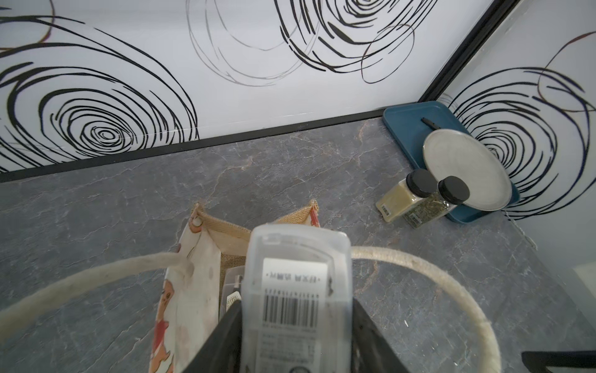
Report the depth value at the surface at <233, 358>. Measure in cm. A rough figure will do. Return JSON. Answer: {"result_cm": 7}
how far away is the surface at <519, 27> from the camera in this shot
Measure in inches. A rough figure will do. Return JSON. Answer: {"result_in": 17}
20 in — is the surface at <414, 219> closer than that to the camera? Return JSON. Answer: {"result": true}
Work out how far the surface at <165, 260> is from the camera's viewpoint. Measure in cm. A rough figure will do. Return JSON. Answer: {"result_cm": 16}
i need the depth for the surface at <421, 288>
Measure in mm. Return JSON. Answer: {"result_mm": 349}
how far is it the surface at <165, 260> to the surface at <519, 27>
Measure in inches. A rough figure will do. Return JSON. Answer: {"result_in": 28}
